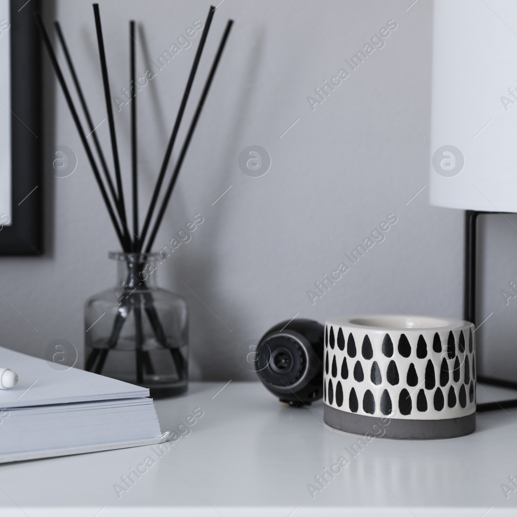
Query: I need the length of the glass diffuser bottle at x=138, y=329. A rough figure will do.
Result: About 4 inches
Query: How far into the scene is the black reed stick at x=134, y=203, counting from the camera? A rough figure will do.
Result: About 29 inches
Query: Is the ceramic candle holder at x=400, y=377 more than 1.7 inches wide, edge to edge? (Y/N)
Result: Y
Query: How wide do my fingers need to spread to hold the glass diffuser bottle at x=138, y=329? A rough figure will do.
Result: About 3 inches
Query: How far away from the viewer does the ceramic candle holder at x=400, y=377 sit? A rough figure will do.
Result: About 23 inches
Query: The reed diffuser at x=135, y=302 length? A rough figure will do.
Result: About 10 inches
